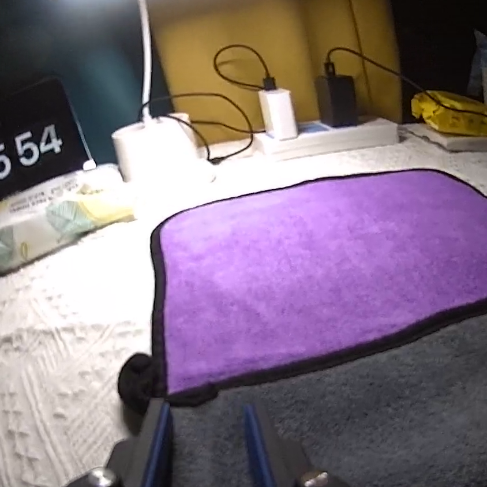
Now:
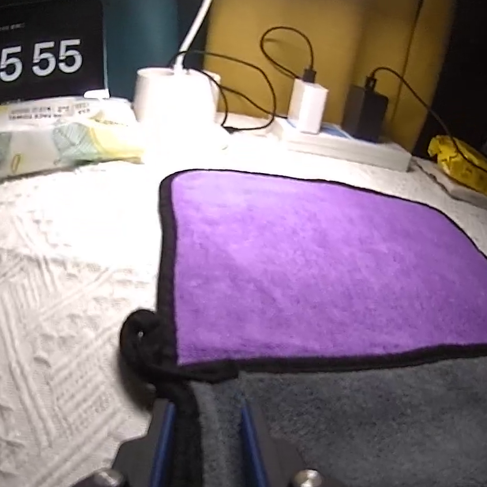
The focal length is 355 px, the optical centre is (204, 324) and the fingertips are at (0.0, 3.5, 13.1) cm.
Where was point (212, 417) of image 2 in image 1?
[191, 438]
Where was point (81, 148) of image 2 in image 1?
[77, 221]
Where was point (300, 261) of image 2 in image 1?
[285, 269]
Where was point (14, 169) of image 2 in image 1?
[24, 256]
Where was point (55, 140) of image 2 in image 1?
[51, 221]
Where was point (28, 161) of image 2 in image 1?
[34, 246]
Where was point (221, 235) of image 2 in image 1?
[207, 266]
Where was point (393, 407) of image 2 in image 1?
[387, 392]
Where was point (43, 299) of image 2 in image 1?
[59, 364]
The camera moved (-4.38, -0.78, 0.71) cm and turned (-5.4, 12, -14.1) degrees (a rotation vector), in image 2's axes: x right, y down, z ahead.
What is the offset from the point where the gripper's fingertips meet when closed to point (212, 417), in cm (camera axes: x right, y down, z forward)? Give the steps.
In image 1: (191, 438)
Lens distortion: small
Without the rotation = (191, 438) rotated by (5.4, -12, 14.1) degrees = (93, 390)
Parallax in x = 93 - 212 = -119 px
Pixels from centre = 93 - 204 = -111 px
Depth = (focal length × move right - pixels from centre × move ahead) / parallax = (355 × (-4.38) - (-111) × 0.71) / (-119) = (-1554.9 - (-78.81)) / (-119) = -1476.09 / (-119) = 12.4 cm
Right of the camera = (x - centre x) × depth / focal length = (212 - 204) × 12.4 / 355 = 0.3 cm
Down from the camera = (y - centre y) × depth / focal length = (417 - 324) × 12.4 / 355 = 3.2 cm
Offset = (right, down, depth) - fingertips = (0.3, 3.2, 12.4) - (0.0, 3.5, 13.1) = (0.3, -0.3, -0.7) cm
Would the fingertips close on that exact spot? yes
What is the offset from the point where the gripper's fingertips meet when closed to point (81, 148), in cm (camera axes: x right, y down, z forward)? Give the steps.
In image 1: (77, 221)
Lens distortion: too large to triangulate
Estimated depth ≈ 25.5 cm
Right of the camera ≈ -10.2 cm
Down from the camera ≈ -14.7 cm
Offset = (right, down, depth) - fingertips = (-10.2, -14.7, 25.5) - (0.0, 3.5, 13.1) = (-10.2, -18.2, 12.4) cm
Would the fingertips close on that exact spot? no
